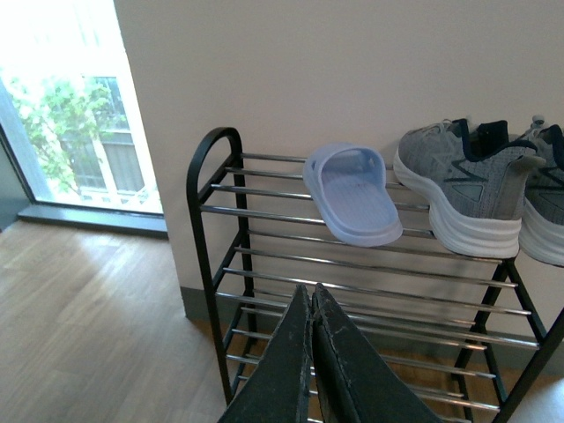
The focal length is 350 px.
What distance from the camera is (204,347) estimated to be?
2.894ft

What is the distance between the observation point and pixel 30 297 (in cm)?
104.6

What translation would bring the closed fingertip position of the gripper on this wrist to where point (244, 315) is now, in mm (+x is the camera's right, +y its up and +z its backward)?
(-96, -213, -723)

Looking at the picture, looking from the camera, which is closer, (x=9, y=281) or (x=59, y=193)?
(x=9, y=281)

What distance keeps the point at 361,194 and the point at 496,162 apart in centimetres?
16.0

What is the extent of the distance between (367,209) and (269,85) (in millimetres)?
268

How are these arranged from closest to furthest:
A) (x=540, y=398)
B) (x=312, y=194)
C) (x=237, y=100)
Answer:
(x=312, y=194) → (x=237, y=100) → (x=540, y=398)

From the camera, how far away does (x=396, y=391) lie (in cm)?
6.2

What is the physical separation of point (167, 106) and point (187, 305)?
1.765 ft

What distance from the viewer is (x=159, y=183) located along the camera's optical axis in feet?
2.28

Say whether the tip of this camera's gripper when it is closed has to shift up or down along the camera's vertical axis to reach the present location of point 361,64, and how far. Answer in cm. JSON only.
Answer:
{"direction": "up", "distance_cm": 24.2}

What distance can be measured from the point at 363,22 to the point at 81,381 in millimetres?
934

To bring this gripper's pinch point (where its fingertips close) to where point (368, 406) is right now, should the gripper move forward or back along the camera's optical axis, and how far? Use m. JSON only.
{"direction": "back", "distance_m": 0.041}

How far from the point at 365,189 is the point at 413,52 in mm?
213

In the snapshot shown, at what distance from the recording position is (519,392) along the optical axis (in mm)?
530

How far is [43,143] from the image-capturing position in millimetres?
1329

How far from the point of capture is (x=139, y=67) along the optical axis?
575 millimetres

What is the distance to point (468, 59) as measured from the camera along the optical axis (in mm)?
481

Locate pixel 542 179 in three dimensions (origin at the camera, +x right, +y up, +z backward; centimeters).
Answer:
(26.5, 3.7, -35.3)

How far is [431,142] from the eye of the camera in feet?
1.40

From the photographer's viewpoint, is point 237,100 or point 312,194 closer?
point 312,194

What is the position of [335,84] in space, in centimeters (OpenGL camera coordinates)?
(8.0, 19.8, -52.9)

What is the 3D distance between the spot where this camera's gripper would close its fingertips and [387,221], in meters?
0.30

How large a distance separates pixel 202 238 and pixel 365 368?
17.67 inches

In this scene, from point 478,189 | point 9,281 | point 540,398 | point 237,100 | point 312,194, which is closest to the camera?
point 478,189

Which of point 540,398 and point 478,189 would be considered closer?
point 478,189

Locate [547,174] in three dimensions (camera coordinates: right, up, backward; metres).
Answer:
(0.267, 0.042, -0.350)
